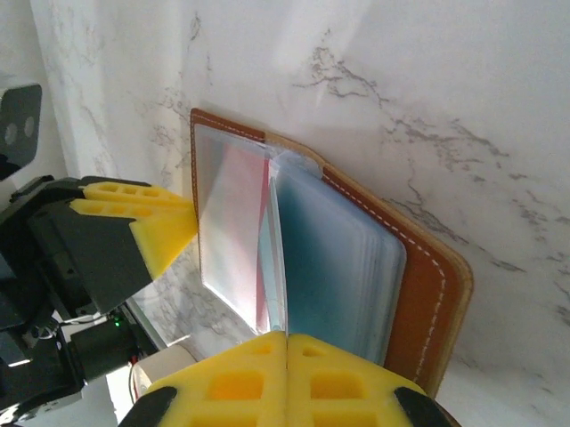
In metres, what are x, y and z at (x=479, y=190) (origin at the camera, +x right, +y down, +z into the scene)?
(0.047, -0.006, 0.085)

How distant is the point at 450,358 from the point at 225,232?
0.112m

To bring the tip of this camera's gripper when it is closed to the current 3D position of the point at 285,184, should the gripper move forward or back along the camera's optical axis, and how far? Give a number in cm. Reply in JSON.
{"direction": "forward", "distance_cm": 2.0}

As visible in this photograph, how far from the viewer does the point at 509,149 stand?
77 millimetres

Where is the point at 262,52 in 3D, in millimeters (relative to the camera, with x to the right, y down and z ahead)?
(-9, -62, 133)

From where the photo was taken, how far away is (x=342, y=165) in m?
0.116

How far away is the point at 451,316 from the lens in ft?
0.288

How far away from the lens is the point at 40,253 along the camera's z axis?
0.173m

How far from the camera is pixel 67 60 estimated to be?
1.247 ft

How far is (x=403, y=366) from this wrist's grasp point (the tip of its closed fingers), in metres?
0.034

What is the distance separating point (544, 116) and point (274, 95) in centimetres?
8.8

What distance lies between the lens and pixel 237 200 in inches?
6.28

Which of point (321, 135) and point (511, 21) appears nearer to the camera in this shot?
point (511, 21)

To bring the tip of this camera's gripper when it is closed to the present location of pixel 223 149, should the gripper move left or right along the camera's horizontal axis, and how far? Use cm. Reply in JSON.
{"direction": "left", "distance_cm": 2.9}

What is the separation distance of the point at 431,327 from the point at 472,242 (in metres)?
0.024

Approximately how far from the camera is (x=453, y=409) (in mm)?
105

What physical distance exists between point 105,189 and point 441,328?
0.191 meters

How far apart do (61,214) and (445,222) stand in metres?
0.164

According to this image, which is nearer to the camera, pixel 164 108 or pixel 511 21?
pixel 511 21

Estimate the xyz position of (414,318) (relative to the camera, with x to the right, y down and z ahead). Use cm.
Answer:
(3.5, 2.7, 9.3)

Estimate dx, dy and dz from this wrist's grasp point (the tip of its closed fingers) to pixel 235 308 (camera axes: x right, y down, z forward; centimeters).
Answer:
(-2.7, 1.3, 9.4)

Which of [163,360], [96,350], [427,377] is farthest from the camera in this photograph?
[96,350]

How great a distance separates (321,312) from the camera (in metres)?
0.109

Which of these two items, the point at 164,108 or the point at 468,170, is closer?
the point at 468,170

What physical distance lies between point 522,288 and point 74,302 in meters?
0.201

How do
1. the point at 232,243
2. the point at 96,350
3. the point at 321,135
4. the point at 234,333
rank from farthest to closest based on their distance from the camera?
the point at 96,350, the point at 234,333, the point at 232,243, the point at 321,135

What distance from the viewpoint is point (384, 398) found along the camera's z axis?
0.197 feet
